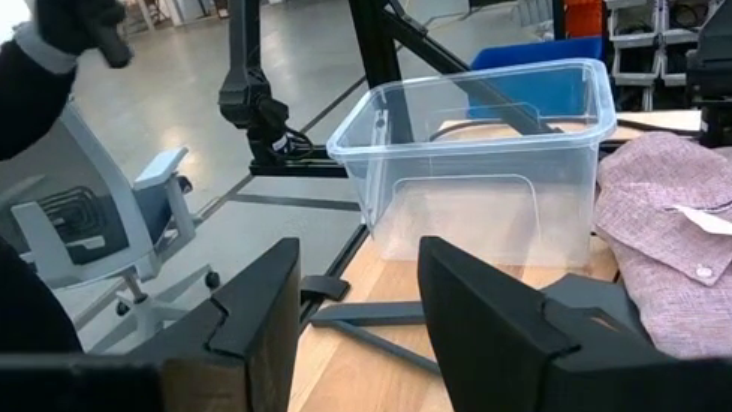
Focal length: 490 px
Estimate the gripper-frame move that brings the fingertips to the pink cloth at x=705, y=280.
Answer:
Move 273 millimetres to the right, 138 millimetres down and 202 millimetres forward.
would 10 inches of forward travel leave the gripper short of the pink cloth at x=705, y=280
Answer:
nope
